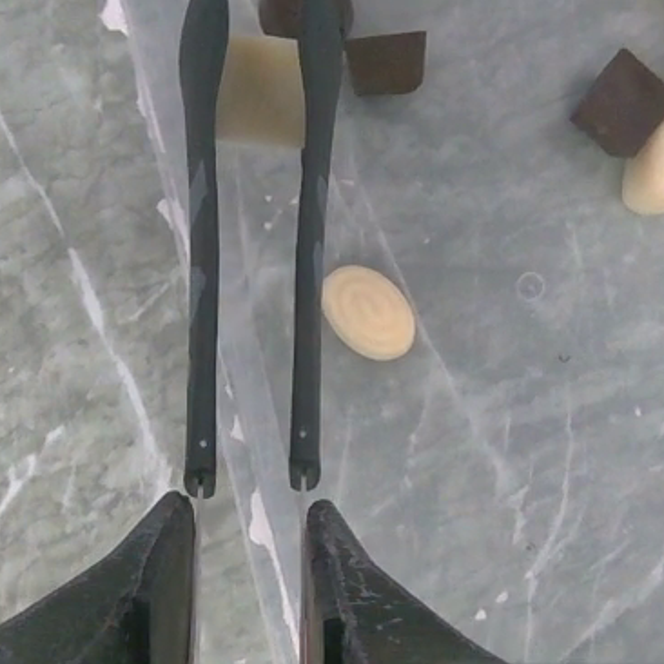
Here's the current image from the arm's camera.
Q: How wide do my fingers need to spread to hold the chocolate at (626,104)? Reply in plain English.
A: From the image, the width of the chocolate at (626,104) is estimated at 29 mm.
